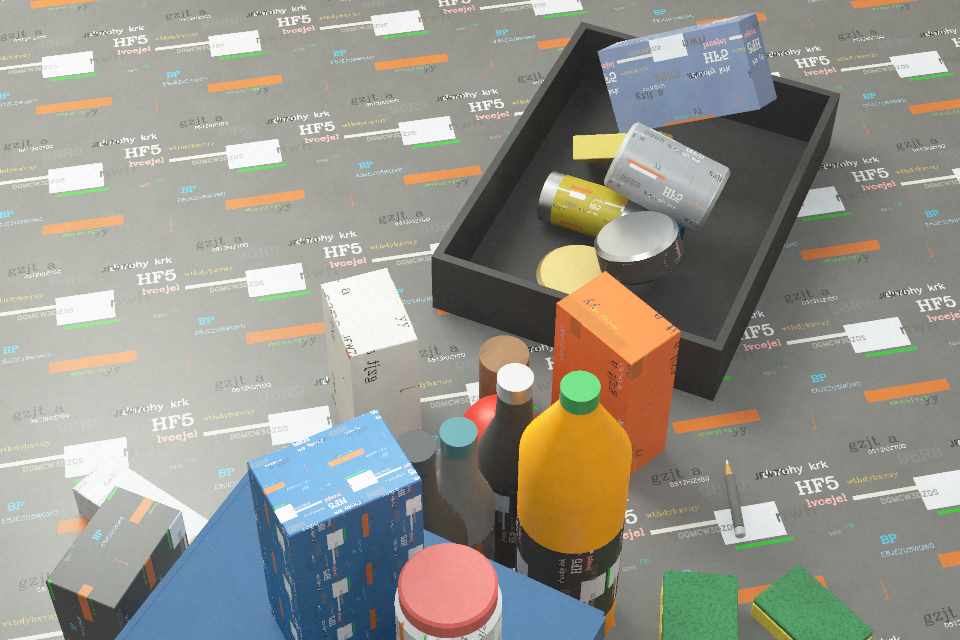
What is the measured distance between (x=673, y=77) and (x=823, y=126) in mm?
179

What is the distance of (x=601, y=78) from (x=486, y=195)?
11.08 inches

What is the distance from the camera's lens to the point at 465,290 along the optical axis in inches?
67.72

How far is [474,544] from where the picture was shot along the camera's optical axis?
4.697 ft

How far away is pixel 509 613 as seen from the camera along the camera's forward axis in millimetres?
1182

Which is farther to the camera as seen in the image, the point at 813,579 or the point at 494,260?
the point at 494,260

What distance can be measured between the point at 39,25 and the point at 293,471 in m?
1.175

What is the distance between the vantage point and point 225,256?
180.8 cm

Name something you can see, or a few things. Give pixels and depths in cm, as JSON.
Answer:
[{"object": "jar", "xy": [448, 596], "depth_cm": 103.1}]

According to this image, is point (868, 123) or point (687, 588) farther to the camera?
point (868, 123)

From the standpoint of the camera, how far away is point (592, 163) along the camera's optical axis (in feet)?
6.231

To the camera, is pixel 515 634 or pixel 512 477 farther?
pixel 512 477

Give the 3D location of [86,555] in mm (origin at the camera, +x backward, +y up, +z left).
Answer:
(-1351, -183, 307)

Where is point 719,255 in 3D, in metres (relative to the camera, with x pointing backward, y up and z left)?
(-1.807, 0.067, -0.250)

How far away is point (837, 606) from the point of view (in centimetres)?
149.6

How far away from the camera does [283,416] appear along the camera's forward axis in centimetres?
166.7

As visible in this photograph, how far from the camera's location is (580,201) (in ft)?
5.871

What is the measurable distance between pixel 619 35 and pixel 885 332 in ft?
1.499
